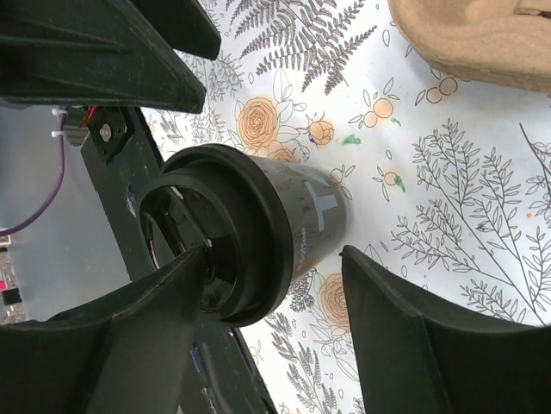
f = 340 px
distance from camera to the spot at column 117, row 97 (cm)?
13.5 cm

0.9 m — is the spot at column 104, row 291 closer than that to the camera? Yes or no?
yes

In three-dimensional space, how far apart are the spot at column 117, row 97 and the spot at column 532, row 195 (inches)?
7.8 in

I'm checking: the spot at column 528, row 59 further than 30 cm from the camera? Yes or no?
no

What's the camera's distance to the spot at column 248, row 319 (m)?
0.154 m

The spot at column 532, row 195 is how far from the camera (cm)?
16.7 cm

